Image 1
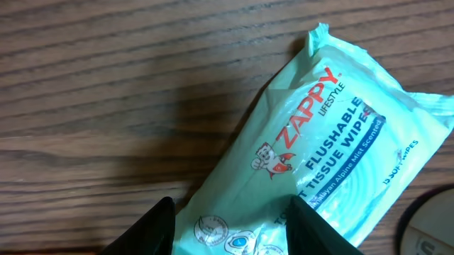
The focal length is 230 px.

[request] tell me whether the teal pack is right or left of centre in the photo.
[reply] right
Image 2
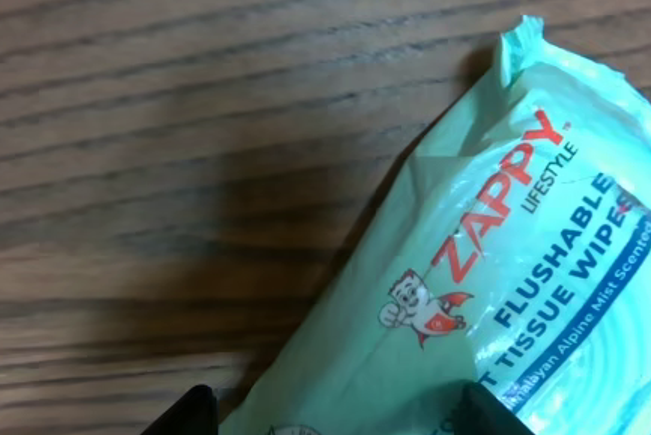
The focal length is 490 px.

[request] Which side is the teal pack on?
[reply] right
